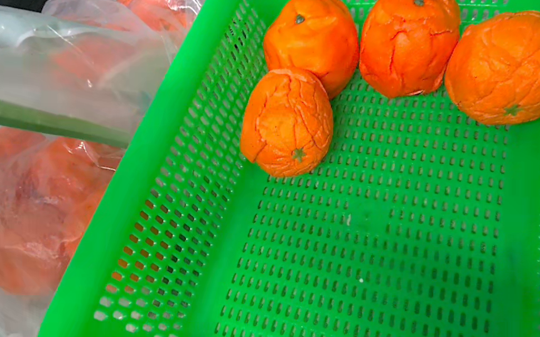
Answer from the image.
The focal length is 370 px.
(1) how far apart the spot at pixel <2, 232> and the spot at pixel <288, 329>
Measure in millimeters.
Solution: About 222 millimeters, straight-line.
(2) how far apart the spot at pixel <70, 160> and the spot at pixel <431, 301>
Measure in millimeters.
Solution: About 269 millimeters, straight-line.
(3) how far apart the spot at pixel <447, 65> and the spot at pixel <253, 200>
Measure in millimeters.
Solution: About 170 millimeters, straight-line.
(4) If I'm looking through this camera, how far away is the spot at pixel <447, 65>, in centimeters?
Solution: Around 28.7 centimeters.
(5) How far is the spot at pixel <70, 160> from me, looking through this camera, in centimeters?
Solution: Depth: 28.0 centimeters.
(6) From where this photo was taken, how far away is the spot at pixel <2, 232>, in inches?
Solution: Somewhere near 10.8 inches.
